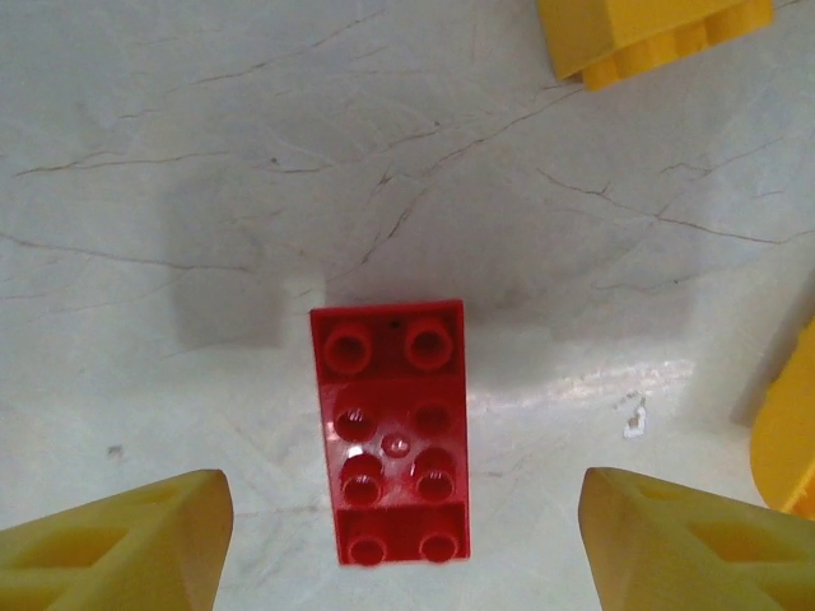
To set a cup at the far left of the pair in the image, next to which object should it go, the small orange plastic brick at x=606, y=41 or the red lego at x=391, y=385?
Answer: the red lego
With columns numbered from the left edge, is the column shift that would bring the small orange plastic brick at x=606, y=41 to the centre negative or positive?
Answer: negative
